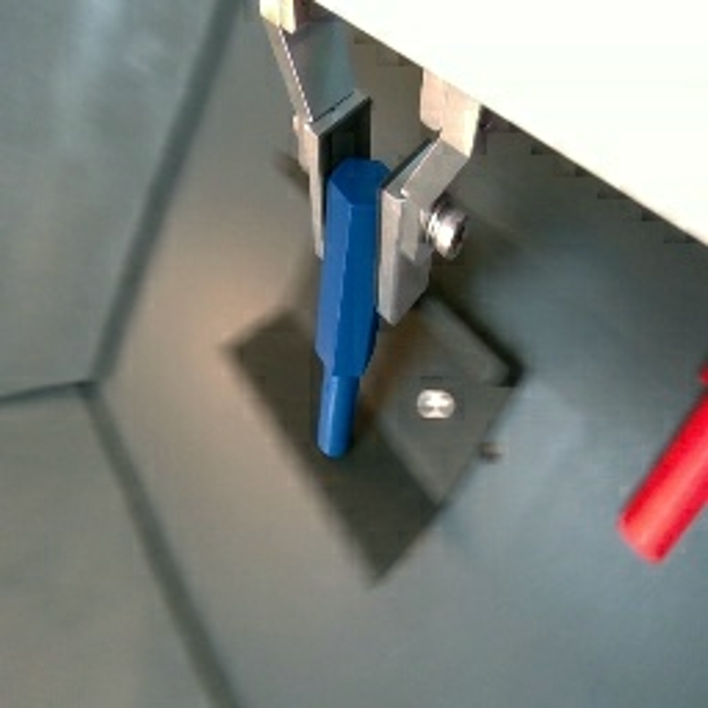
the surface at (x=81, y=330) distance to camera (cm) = 34.7
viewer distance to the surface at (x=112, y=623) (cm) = 28.6
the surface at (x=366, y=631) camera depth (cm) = 21.8
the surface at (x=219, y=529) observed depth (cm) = 28.0
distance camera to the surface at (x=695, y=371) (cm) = 15.0
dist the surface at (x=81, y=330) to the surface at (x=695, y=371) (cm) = 39.1
